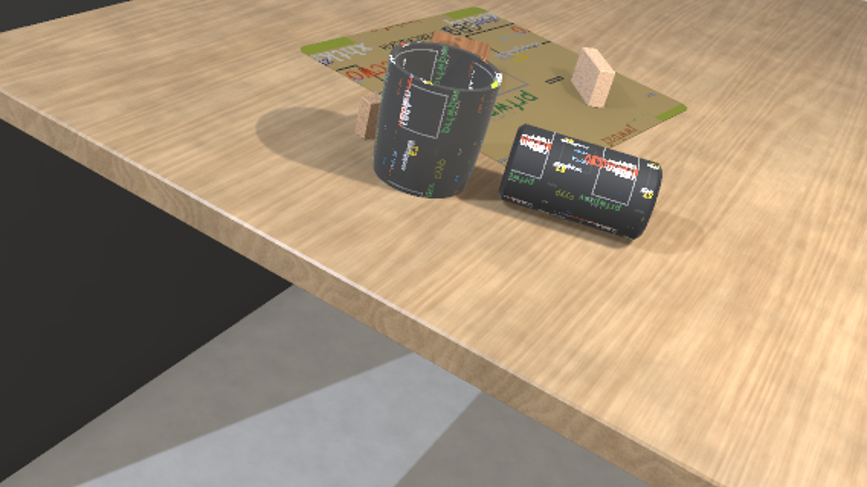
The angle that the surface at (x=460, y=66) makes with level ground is 90°.
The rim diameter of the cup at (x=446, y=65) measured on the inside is 83 millimeters.
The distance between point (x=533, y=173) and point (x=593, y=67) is 294 millimeters.
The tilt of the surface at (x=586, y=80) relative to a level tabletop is 90°.
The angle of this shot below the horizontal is 32°.
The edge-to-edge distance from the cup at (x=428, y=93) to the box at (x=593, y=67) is 235 millimeters.
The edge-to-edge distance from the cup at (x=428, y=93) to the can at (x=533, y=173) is 24 millimeters.
